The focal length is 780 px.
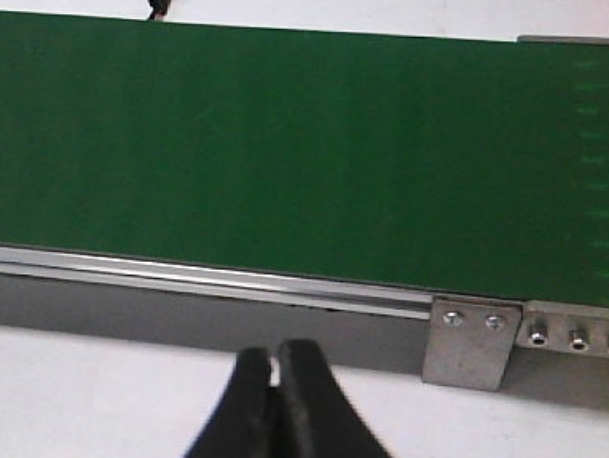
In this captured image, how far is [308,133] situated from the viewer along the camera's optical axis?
13.94 inches

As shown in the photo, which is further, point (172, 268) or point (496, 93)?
point (496, 93)

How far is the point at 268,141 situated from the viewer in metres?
0.35

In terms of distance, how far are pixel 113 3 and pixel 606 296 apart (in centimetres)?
38.0

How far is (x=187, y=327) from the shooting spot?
0.37 m

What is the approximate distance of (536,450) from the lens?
0.34 meters

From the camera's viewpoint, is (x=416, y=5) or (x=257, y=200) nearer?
(x=257, y=200)

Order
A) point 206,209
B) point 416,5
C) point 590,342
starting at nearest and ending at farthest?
point 590,342
point 206,209
point 416,5

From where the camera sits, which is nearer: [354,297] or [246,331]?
[354,297]

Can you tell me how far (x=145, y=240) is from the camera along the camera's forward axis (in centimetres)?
32.3

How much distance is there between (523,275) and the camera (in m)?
0.31

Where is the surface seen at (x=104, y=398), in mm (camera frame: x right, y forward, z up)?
(-90, 355, -76)

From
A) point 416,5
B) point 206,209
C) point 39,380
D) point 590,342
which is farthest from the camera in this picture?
point 416,5

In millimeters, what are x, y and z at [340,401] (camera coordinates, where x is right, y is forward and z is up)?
(4, 96, -21)

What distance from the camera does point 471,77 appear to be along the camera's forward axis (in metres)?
0.37

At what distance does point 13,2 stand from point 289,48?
25.2 centimetres

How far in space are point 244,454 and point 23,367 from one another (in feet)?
1.01

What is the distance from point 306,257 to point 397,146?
71mm

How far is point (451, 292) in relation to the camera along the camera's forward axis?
303mm

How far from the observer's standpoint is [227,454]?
0.275 ft

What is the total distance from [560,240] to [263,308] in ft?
0.46

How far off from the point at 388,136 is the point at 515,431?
138mm

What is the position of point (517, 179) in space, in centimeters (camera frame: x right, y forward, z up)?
(9.0, 33.4, 2.1)
